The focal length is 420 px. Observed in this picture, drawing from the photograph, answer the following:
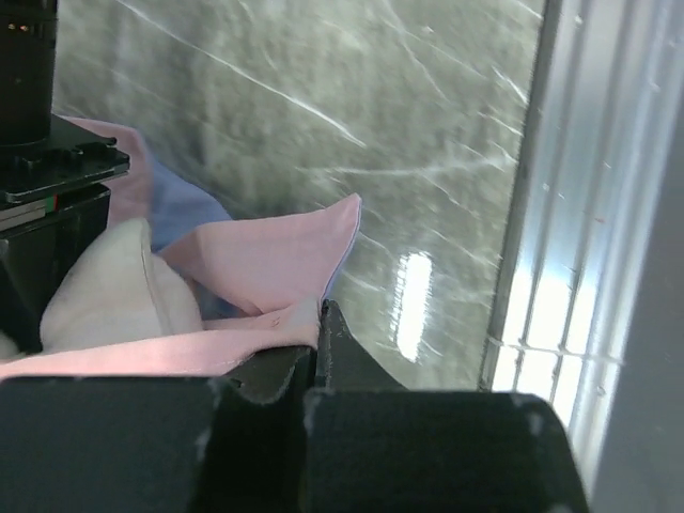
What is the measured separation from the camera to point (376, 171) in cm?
28.1

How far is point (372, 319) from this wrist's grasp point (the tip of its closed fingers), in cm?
14.9

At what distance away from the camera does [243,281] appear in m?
0.20

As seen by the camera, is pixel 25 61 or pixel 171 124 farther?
pixel 171 124

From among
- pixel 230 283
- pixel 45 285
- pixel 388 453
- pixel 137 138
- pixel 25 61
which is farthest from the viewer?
pixel 137 138

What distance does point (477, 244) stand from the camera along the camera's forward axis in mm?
288

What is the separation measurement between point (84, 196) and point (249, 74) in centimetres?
14.2

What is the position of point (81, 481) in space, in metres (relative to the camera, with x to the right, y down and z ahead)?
(-0.018, 0.016, 0.029)

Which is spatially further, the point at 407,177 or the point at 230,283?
the point at 407,177

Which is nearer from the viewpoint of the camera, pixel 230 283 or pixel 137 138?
pixel 230 283

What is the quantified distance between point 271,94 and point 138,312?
0.545 ft

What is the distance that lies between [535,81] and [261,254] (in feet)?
0.71

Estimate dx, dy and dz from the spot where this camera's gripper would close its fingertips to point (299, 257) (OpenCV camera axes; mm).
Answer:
(-13, -19, 48)

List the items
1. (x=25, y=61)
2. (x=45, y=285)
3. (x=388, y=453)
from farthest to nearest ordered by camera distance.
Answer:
(x=45, y=285) → (x=25, y=61) → (x=388, y=453)

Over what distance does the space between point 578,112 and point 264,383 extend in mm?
291

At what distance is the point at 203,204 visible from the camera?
269 mm

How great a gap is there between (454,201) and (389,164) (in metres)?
0.05

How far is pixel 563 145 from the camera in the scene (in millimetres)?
280

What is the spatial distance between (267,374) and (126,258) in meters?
0.14

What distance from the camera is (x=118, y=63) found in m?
0.27

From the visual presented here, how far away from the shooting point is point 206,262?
21.4 cm

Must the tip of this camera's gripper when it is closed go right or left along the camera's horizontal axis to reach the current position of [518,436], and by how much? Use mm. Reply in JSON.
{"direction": "right", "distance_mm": 19}

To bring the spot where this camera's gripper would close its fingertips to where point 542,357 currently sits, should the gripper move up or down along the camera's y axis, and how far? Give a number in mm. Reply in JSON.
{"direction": "down", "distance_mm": 53}

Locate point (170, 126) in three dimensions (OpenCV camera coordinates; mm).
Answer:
(-112, -88, 275)

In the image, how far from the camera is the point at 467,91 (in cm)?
27.5

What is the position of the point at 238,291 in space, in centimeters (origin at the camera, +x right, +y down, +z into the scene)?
(-5.0, 1.6, 20.6)

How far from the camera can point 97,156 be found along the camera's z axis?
18.6cm
